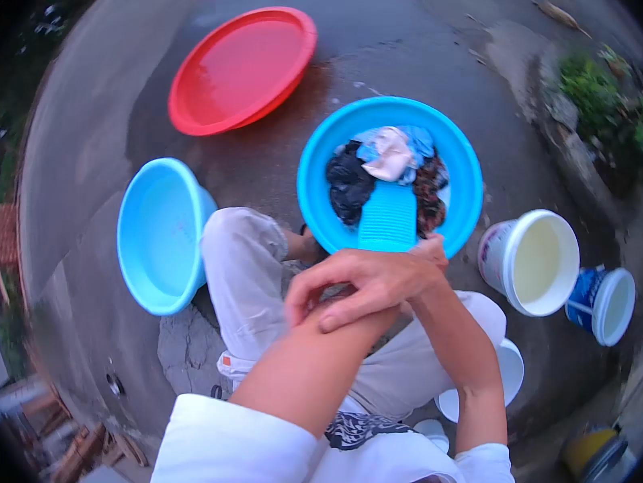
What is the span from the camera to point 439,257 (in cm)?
41.8

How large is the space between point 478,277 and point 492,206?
9.48 inches

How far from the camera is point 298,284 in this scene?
208mm

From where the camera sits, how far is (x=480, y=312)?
30.0 cm

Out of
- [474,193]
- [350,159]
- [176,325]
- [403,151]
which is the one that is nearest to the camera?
[474,193]

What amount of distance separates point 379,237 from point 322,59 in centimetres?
71.4

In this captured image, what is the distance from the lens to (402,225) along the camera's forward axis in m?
0.641

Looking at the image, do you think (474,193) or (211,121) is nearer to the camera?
(474,193)

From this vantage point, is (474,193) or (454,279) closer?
(474,193)

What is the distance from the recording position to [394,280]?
0.205 metres

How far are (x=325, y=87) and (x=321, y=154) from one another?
1.112 feet

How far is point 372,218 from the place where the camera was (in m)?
0.654

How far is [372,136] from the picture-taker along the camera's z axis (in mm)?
682

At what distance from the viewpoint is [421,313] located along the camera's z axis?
24.6cm

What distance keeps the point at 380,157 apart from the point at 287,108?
441 mm

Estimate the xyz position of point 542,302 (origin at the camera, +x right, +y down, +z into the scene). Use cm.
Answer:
(63.5, 17.8, 47.9)

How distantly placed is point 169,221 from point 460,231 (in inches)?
38.27

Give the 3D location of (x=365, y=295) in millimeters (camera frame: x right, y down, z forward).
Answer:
(37, 46, 203)

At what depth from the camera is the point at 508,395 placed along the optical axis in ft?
1.406

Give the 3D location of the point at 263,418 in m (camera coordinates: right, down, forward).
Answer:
(-0.037, 0.109, 0.122)

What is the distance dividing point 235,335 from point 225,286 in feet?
0.324

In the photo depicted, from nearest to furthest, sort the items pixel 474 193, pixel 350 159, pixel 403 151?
pixel 474 193 → pixel 403 151 → pixel 350 159

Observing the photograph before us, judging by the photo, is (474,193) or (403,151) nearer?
(474,193)
